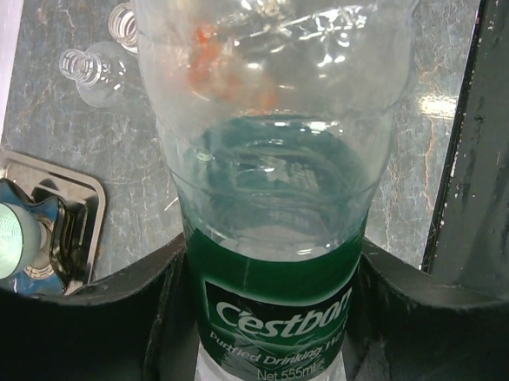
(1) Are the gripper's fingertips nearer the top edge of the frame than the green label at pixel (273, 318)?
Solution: yep
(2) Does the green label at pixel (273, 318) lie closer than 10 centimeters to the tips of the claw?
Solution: yep
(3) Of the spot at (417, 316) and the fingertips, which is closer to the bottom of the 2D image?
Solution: the spot at (417, 316)
